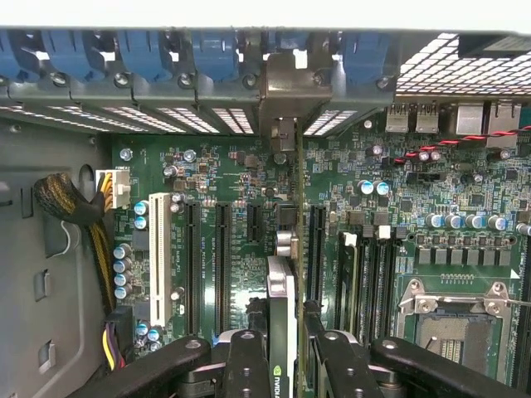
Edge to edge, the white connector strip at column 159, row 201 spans 1.3 cm.
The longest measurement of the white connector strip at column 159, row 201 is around 8.6 cm.
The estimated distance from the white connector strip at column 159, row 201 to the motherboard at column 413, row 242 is 16.7 cm.
